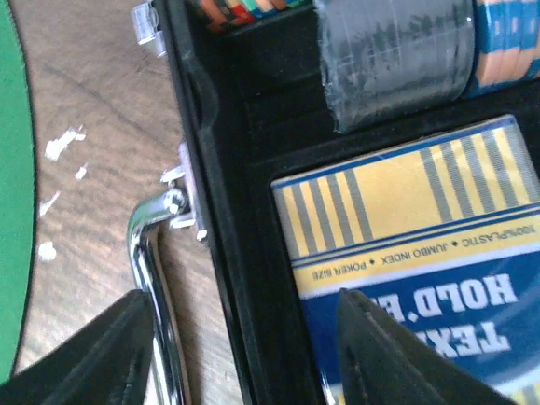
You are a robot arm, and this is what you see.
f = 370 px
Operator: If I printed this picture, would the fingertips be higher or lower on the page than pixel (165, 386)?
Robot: higher
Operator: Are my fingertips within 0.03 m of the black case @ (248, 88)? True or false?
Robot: false
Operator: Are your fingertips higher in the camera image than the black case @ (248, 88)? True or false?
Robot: false
